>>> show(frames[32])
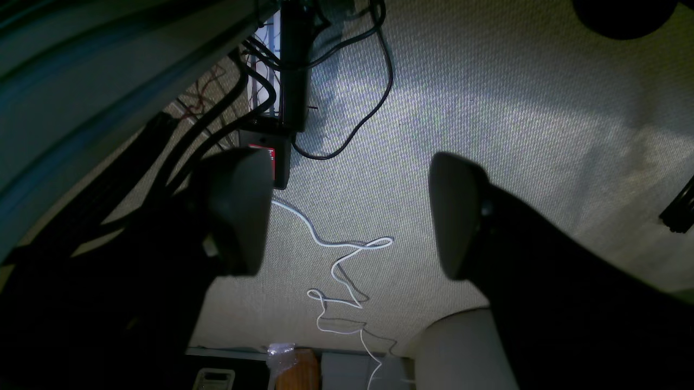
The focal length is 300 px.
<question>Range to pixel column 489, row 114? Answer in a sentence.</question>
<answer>It's about 59.6 centimetres away.</answer>
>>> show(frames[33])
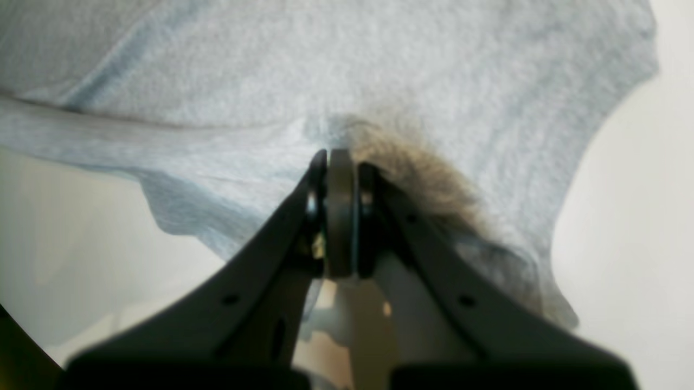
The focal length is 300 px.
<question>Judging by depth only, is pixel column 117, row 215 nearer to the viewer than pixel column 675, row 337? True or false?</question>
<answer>False.</answer>
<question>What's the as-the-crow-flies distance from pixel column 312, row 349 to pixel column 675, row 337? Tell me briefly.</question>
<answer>21.3 centimetres or so.</answer>
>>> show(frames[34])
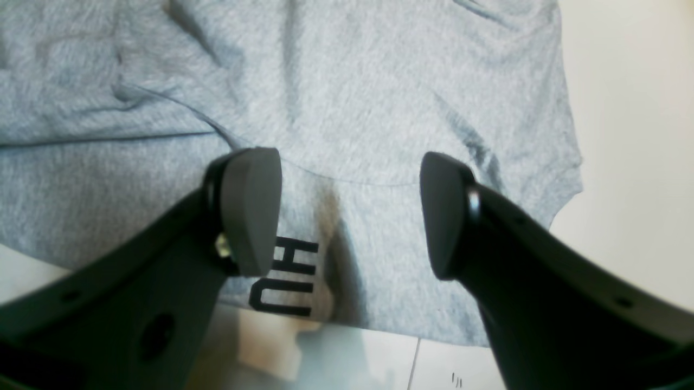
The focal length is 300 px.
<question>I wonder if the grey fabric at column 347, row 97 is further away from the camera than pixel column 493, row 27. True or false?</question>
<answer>False.</answer>
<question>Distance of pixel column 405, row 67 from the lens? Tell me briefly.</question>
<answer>Looks like 21.8 centimetres.</answer>
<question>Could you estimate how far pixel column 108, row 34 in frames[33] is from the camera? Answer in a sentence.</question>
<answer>That's 24.7 centimetres.</answer>
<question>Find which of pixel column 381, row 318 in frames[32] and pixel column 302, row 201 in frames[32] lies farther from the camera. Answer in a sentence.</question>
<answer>Pixel column 381, row 318 in frames[32] is the farther one.</answer>
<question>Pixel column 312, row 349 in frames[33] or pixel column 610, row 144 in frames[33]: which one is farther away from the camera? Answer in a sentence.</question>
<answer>I think pixel column 312, row 349 in frames[33].</answer>
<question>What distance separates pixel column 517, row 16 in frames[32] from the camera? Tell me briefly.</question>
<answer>Maybe 48.7 centimetres.</answer>
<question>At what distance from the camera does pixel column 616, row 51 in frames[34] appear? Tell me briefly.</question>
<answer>28.7 centimetres or so.</answer>
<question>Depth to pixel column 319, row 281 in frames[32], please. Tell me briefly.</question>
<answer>Estimated at 95.8 centimetres.</answer>
